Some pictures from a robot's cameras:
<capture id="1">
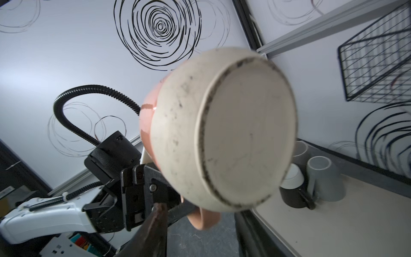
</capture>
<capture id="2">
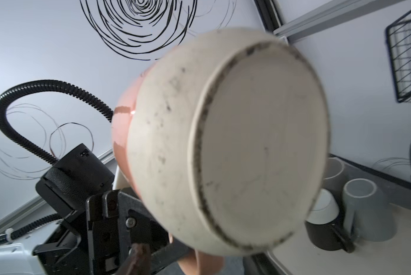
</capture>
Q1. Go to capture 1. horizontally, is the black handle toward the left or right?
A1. right

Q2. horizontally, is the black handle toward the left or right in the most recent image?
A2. right

